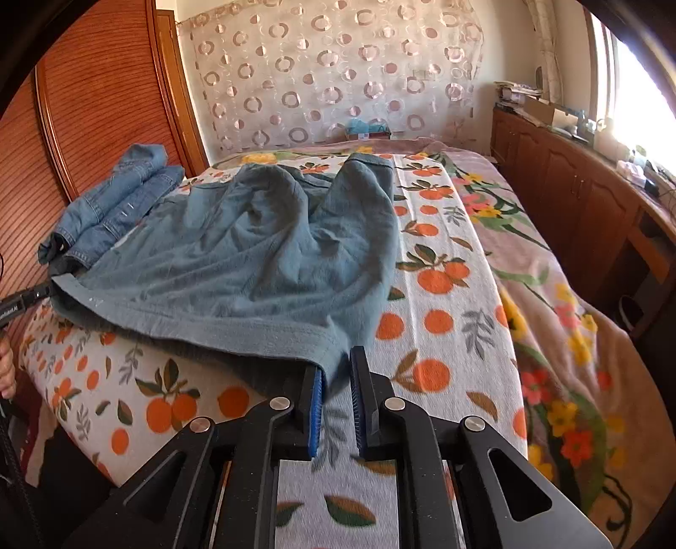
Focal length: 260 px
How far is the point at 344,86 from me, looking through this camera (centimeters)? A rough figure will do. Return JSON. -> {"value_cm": 149}
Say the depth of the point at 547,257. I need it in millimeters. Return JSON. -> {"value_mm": 535}
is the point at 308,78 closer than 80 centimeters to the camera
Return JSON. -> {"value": false}
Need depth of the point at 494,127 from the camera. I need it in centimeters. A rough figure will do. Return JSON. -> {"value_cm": 144}
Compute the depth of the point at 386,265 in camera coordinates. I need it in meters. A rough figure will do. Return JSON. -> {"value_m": 0.18}
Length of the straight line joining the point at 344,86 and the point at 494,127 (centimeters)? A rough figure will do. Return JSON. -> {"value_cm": 118}
